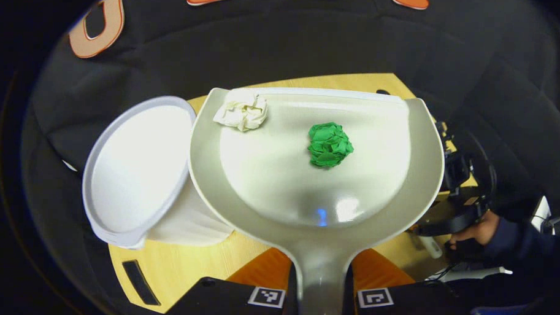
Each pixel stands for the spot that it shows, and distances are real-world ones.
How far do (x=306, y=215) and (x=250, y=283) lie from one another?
0.273ft

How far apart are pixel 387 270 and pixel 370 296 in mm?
30

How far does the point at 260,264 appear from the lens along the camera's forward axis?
0.098m

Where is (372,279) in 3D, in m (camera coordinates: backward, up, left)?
(-0.072, -0.072, -0.043)

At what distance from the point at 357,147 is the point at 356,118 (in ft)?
0.103

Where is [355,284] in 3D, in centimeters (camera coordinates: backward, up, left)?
(-7.1, -7.2, -3.3)

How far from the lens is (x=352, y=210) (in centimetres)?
14.4

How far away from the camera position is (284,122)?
0.180 m

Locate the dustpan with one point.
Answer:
(318, 178)

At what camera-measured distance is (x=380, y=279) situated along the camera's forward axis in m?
0.070

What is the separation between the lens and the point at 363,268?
84 mm

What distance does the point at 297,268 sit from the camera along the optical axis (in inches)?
3.66

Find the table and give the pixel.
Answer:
[189,265]

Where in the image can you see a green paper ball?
[329,145]

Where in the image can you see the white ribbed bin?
(134,171)

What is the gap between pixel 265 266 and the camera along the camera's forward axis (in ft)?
0.314

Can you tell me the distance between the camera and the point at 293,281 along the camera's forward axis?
8.1 cm

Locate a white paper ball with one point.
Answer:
(241, 110)
